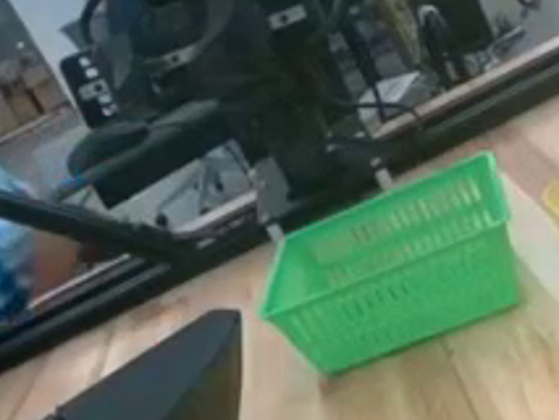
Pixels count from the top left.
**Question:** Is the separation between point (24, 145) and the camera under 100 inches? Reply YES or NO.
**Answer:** NO

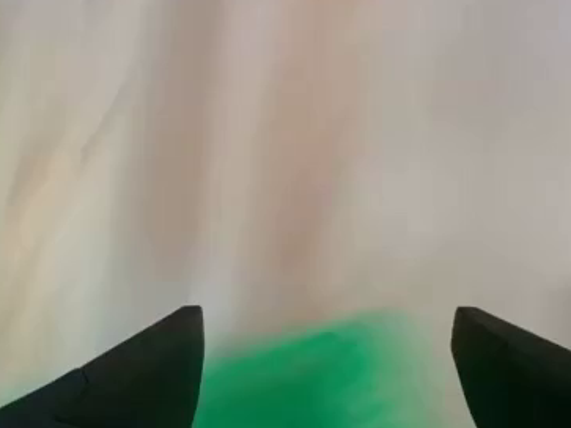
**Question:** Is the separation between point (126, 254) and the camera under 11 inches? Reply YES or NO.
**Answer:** YES

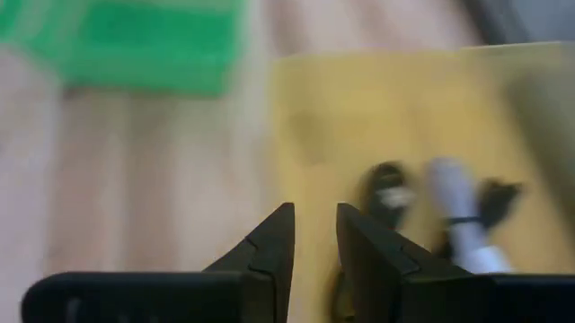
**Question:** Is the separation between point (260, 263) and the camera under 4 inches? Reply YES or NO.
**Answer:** YES

